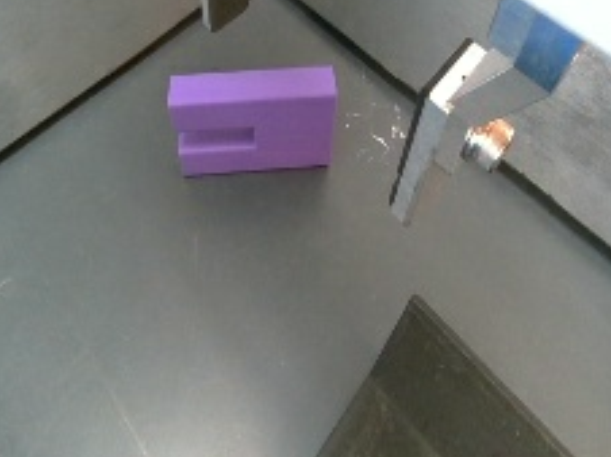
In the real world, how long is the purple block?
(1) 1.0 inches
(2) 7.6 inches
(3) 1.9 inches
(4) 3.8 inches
(4)
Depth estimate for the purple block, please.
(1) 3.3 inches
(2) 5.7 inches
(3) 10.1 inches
(3)
